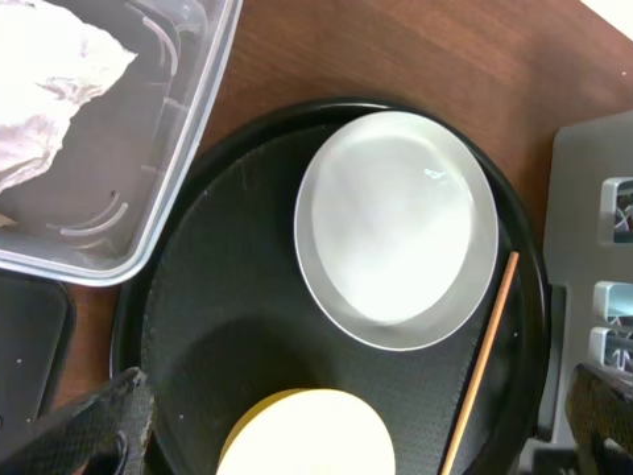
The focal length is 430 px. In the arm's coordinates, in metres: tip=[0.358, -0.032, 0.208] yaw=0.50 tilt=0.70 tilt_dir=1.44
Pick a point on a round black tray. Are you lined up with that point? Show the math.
Round black tray: pixel (219, 304)
Going straight down, the gripper lands at: (219, 313)
Error right in the image ≈ 0.000 m
Error up in the image ≈ 0.006 m
Image right, in the arm's axes = (cos(yaw), sin(yaw)) = (cos(0.50), sin(0.50)) = (0.878, 0.479)
Image up, in the arm's axes = (-sin(yaw), cos(yaw)) = (-0.479, 0.878)
Move = error right × image right + error up × image up = 0.000 × (0.878, 0.479) + 0.006 × (-0.479, 0.878) = (-0.003, 0.005) m
Goal = tip + move = (0.358, -0.032) + (-0.003, 0.005) = (0.355, -0.027) m
Distance to move = √((-0.003)² + 0.005²) = 0.006 m
Lined up (within 0.02 m)? 0.006 < 0.02, so yes
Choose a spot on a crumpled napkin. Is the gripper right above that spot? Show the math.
Crumpled napkin: pixel (20, 79)
Going straight down, the gripper lands at: (219, 313)
Error right in the image ≈ -0.109 m
Error up in the image ≈ 0.127 m
Image right, in the arm's axes = (cos(yaw), sin(yaw)) = (cos(0.50), sin(0.50)) = (0.878, 0.479)
Image up, in the arm's axes = (-sin(yaw), cos(yaw)) = (-0.479, 0.878)
Move = error right × image right + error up × image up = -0.109 × (0.878, 0.479) + 0.127 × (-0.479, 0.878) = (-0.157, 0.059) m
Goal = tip + move = (0.358, -0.032) + (-0.157, 0.059) = (0.201, 0.027) m
Distance to move = √((-0.157)² + 0.059²) = 0.168 m
Lined up (within 0.02 m)? 0.168 ≥ 0.02, so no
